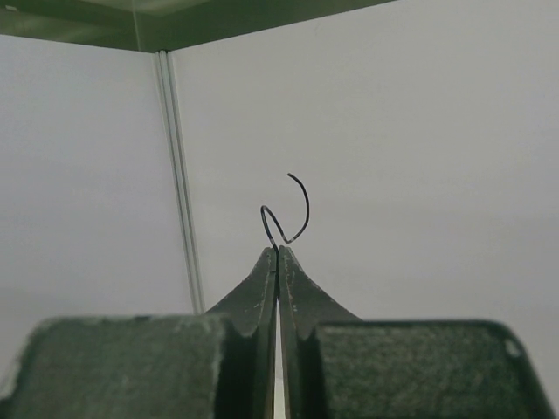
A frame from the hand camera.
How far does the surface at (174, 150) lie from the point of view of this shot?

90 centimeters from the camera.

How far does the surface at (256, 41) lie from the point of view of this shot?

72 centimeters from the camera.

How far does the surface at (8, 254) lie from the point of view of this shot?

67 centimeters from the camera.

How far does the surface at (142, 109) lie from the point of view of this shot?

85 centimeters from the camera.

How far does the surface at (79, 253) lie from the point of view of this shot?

78 centimeters from the camera.

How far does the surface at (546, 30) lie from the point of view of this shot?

47 centimeters from the camera.

